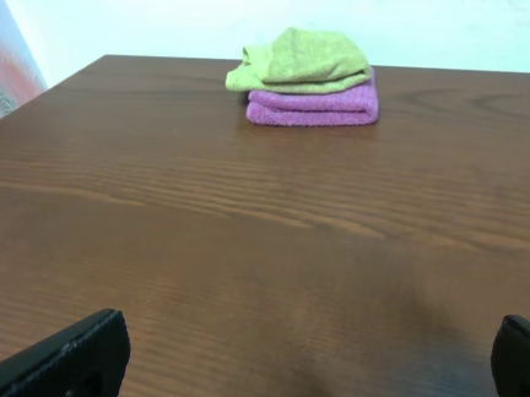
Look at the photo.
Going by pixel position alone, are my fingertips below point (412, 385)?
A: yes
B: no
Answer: B
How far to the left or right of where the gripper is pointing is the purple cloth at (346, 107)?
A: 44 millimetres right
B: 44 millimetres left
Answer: A
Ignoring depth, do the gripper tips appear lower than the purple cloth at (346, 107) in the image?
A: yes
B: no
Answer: A
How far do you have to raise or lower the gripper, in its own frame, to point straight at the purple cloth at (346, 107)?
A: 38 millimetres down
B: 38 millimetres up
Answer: A
